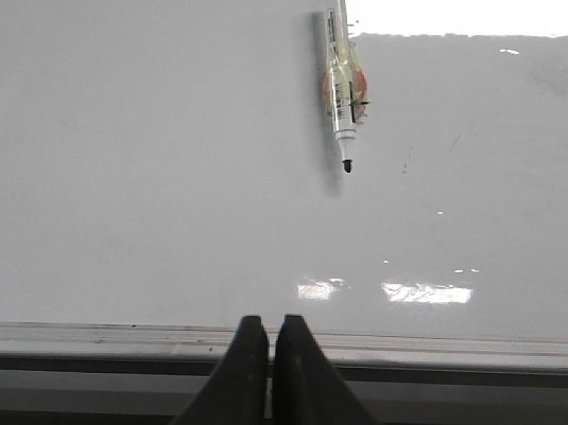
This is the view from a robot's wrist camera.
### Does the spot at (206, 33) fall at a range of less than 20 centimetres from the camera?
no

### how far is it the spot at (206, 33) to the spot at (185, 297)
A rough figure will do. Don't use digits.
eighteen centimetres

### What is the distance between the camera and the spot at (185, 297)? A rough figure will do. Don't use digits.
thirty-two centimetres

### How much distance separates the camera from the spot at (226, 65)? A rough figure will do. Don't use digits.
thirty-six centimetres

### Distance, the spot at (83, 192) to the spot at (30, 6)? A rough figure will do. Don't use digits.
fourteen centimetres

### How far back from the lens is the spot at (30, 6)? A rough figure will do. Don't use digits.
thirty-six centimetres

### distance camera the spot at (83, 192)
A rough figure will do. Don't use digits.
thirty-four centimetres

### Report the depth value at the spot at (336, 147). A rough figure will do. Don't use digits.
thirty-five centimetres

